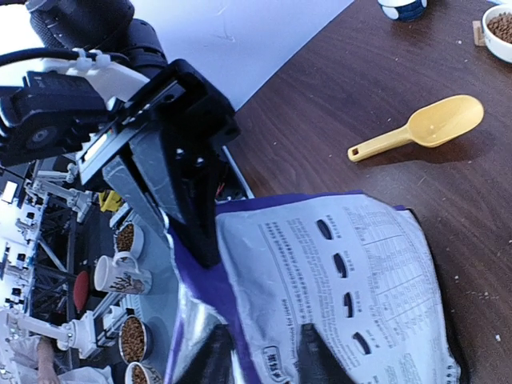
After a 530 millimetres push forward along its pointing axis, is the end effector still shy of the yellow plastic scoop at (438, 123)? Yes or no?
no
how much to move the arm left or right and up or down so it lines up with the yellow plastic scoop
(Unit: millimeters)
276 millimetres right, 41 millimetres up
